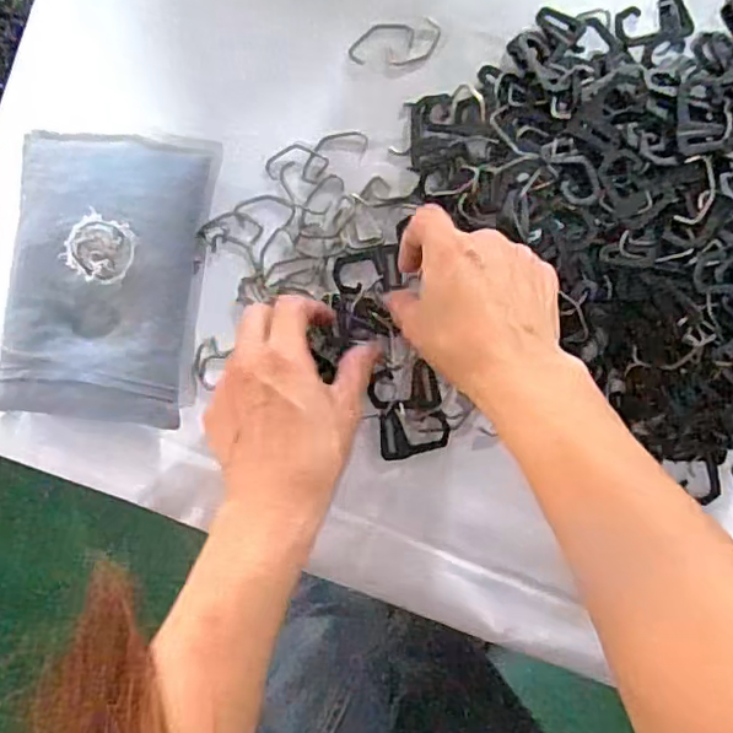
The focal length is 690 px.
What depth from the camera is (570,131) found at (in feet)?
1.297

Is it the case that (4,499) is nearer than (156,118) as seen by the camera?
No

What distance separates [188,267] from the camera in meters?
0.416

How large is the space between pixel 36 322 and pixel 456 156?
265 millimetres

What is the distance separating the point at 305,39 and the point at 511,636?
379 mm

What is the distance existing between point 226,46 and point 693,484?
38.4 centimetres

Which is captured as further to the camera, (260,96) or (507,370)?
(260,96)

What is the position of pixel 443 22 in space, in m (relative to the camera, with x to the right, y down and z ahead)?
(0.046, -0.207, 0.415)

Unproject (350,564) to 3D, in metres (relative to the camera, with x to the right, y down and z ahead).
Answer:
(-0.010, 0.119, 0.417)

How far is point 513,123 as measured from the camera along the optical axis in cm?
40.1

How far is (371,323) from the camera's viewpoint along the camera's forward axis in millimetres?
420

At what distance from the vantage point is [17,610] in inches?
54.82

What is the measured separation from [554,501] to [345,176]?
238 mm

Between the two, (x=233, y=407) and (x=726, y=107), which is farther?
(x=726, y=107)

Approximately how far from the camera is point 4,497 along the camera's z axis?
139.6 cm

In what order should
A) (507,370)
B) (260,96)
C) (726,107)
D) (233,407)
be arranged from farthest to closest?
1. (260,96)
2. (726,107)
3. (233,407)
4. (507,370)

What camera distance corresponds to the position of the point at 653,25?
1.352 ft

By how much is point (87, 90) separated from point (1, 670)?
1311 mm

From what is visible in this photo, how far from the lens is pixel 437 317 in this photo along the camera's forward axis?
33.9 cm

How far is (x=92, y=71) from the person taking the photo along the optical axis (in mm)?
420

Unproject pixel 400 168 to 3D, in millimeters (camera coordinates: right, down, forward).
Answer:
(21, -120, 420)

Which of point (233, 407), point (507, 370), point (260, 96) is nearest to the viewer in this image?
point (507, 370)

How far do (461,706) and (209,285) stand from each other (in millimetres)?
424
